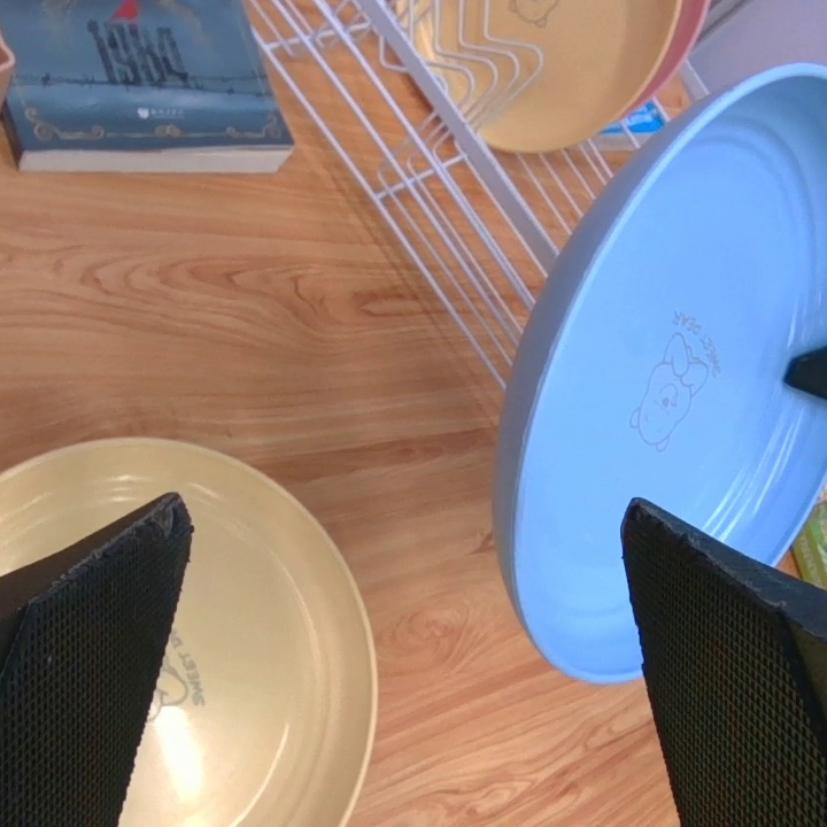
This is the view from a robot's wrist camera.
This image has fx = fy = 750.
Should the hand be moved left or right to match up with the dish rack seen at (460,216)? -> right
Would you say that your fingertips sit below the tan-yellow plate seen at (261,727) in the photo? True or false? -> False.
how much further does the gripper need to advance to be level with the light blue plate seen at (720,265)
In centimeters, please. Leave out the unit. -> 11.5
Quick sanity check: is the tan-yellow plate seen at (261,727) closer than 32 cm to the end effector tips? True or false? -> True.
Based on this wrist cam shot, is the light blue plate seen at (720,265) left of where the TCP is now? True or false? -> False.
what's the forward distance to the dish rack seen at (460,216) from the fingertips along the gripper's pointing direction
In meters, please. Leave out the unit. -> 0.375
